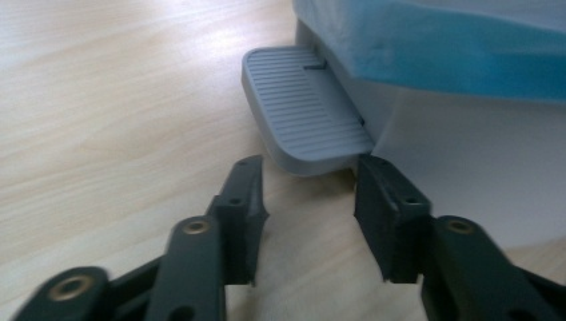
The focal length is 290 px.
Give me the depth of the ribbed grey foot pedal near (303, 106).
Estimated at 11.2 cm.

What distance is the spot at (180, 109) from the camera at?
Approximately 15.8 cm.

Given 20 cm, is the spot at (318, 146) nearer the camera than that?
Yep

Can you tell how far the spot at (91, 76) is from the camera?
The depth is 16.6 cm.

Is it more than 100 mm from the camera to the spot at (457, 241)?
Nope

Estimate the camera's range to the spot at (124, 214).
Depth: 12.2 cm.

